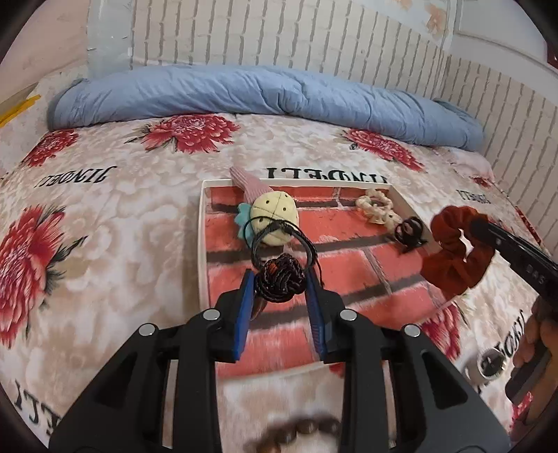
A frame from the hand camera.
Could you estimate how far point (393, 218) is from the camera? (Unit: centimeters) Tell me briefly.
Measured from the camera, point (393, 218) is 30.5cm away.

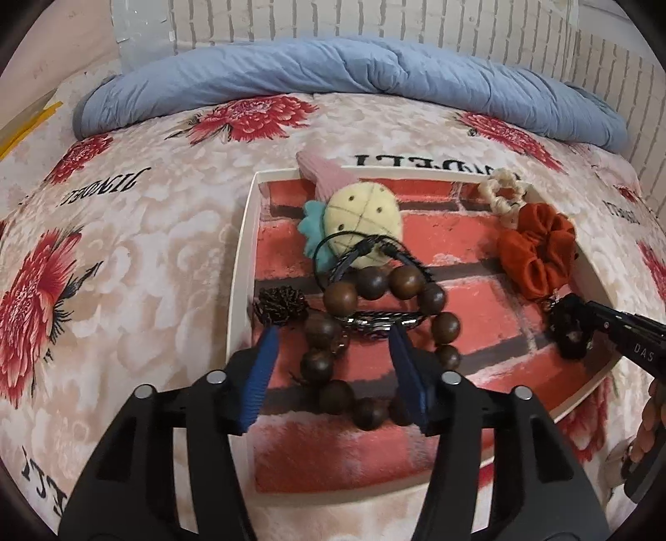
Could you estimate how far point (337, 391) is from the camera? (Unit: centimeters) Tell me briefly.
Measured from the camera, point (337, 391) is 11.9cm away.

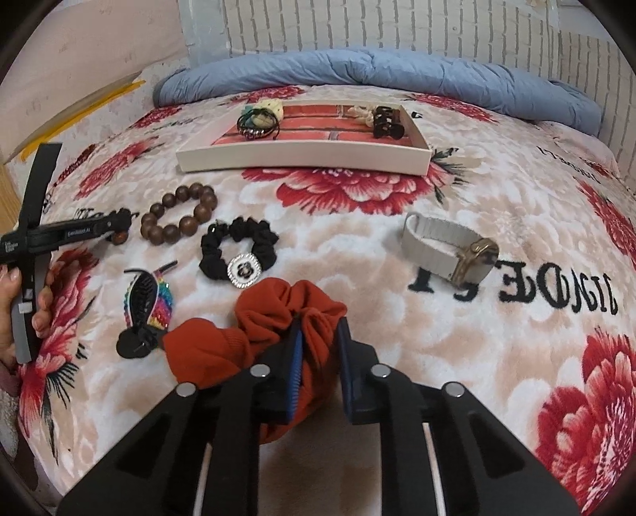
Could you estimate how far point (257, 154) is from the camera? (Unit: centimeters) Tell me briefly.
Measured from the camera, point (257, 154) is 26.7cm away.

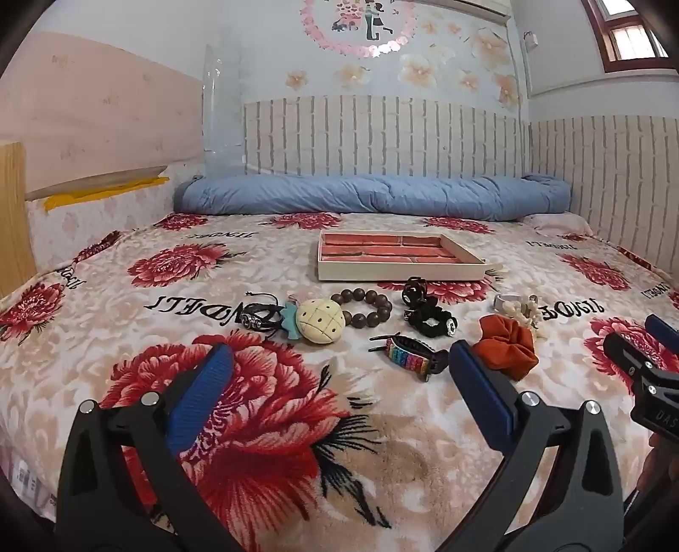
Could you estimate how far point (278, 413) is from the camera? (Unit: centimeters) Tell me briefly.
Measured from the camera, point (278, 413) is 19.3cm away.

